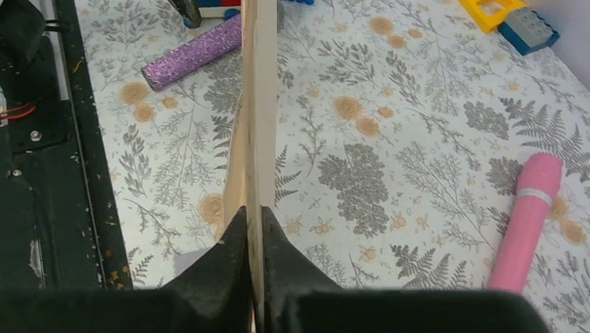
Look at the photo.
how far away is the surface at (419,258) from the camera in this shot
Give it in m. Round it.
0.51m

Using depth, how far is the surface at (559,282) from the surface at (117,264) (m)? Round it.
0.51m

Along the viewing direction, how far away is the surface at (117,264) (m)? Round it.
0.48m

In terms of distance from the camera, does the surface at (528,218) exceed the surface at (583,172)? Write 1 for yes and 0 for no.
0

